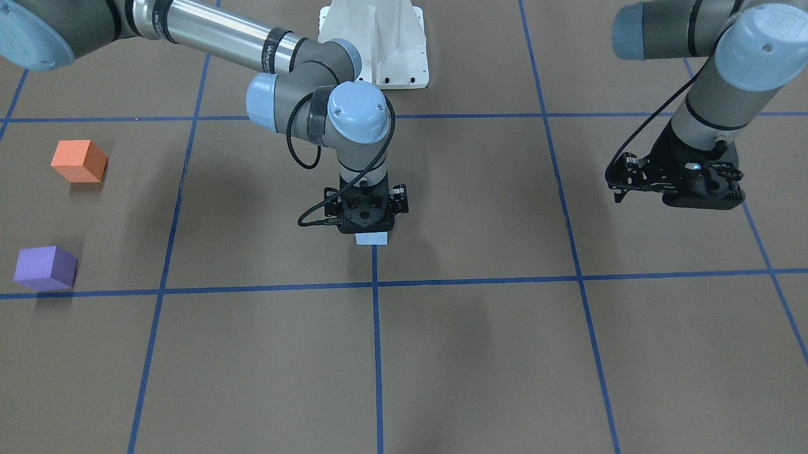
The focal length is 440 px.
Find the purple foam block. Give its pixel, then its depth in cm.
(50, 267), 76.0 cm
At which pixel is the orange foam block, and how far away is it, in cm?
(77, 161), 84.3 cm
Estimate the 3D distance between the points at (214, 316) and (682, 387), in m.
0.85
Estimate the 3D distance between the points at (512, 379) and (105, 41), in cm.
87.2
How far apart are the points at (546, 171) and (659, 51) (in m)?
0.40
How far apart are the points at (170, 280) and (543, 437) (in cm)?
72.5
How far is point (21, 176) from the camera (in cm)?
88.7
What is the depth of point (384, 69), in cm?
103.8
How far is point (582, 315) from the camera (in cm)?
83.0
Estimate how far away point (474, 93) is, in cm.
103.8
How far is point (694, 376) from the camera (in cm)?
79.0
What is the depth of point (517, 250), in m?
0.88
